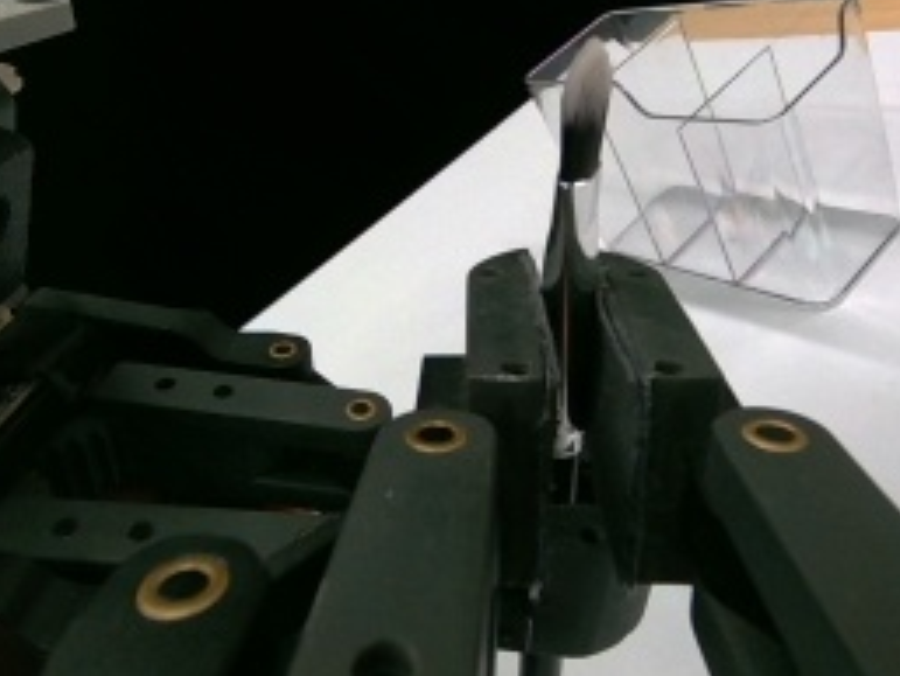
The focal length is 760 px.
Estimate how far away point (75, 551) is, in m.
0.10
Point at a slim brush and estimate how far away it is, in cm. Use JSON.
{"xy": [569, 271], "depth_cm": 9.6}
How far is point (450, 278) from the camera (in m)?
0.44
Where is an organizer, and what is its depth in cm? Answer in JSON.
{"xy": [747, 201], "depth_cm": 28.0}
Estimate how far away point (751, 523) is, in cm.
6.3
